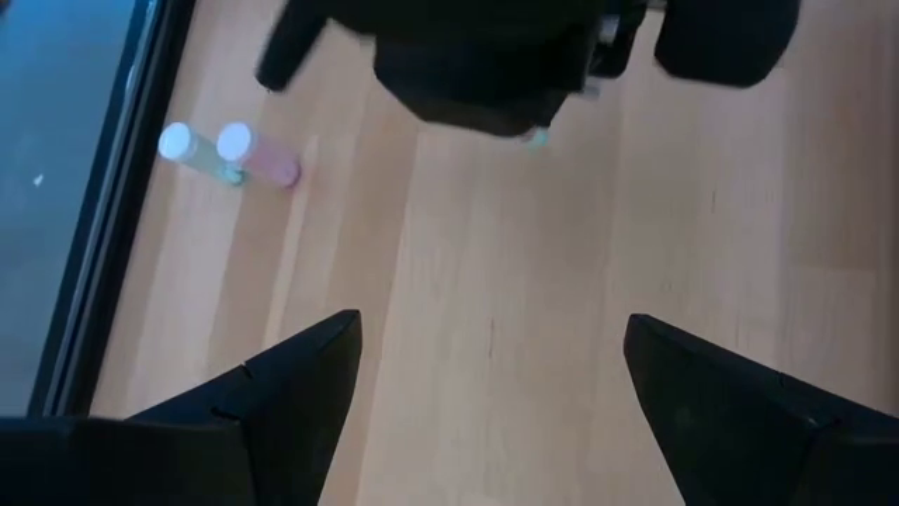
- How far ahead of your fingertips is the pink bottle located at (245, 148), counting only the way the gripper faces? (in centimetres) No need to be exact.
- 21 centimetres
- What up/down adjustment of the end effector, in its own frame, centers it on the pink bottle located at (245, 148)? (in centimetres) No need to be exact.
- up by 2 centimetres
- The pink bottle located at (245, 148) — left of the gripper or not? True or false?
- true
